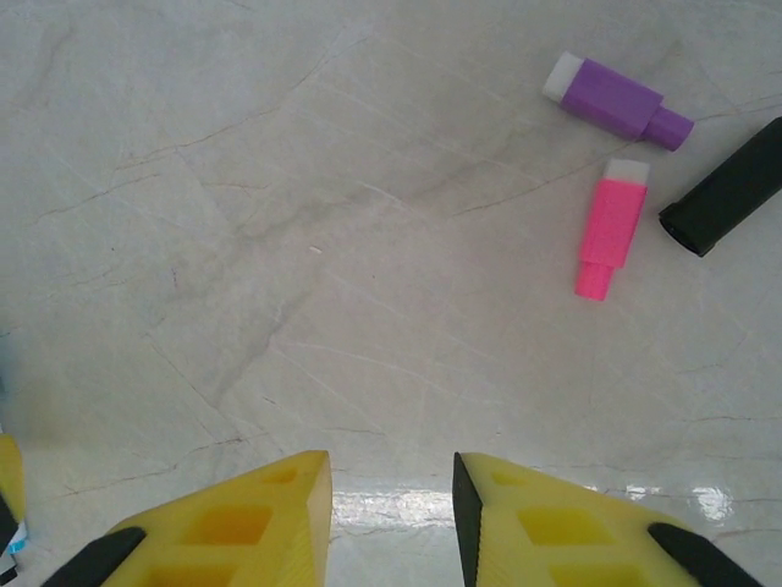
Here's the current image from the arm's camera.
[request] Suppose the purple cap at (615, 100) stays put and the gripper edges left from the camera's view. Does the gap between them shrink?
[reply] no
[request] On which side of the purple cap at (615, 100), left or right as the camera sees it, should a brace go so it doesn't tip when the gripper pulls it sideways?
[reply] left
